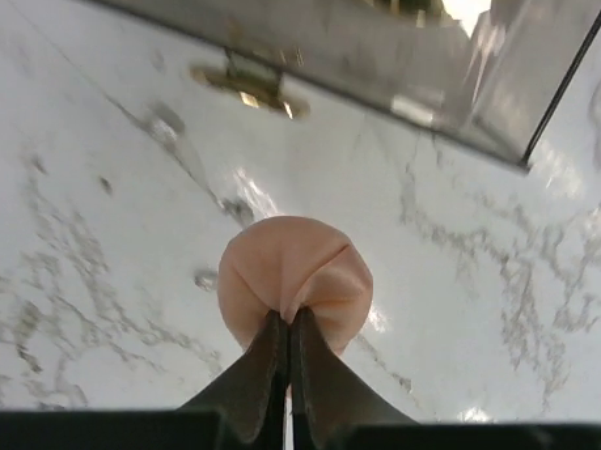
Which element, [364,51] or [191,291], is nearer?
[364,51]

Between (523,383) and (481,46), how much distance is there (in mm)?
152

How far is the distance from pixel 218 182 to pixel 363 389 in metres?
0.141

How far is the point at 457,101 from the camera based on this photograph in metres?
0.197

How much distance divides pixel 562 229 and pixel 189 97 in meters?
0.160

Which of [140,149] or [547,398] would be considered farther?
[547,398]

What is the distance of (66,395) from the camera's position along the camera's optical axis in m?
0.258

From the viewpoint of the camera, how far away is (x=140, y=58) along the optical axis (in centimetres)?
19.9

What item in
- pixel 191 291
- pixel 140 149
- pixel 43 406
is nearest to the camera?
pixel 140 149

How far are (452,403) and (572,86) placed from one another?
14.9 cm

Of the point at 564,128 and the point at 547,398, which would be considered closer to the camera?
the point at 564,128

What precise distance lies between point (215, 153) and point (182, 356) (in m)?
0.101

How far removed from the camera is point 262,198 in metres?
0.215

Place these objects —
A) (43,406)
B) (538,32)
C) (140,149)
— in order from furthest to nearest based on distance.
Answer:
1. (43,406)
2. (140,149)
3. (538,32)

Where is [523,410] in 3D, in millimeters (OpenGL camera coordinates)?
(108, -90, -242)

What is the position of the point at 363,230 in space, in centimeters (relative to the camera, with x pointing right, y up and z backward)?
(2.6, -0.3, -21.6)

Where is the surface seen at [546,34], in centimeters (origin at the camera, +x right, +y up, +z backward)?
(8.8, 6.8, -18.7)

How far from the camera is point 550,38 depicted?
187 mm

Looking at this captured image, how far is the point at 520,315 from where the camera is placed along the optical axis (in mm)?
225

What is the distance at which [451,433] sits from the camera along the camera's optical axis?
0.108ft

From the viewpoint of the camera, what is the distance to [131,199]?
0.719 ft

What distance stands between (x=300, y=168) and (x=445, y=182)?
59 mm

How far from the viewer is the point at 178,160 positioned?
212 mm
